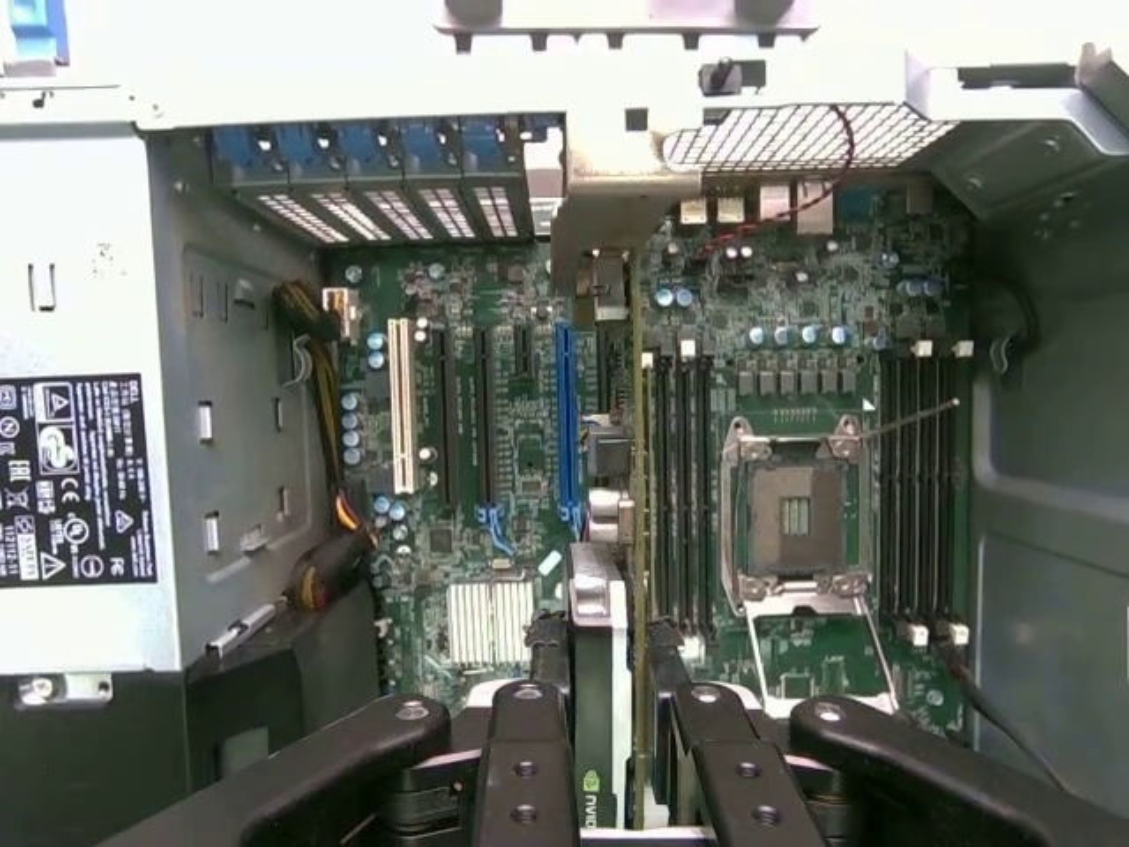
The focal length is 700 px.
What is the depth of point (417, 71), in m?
0.20
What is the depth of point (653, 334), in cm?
34.4
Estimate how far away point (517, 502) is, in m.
0.35
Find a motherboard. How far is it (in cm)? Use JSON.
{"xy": [801, 360], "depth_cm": 34.8}
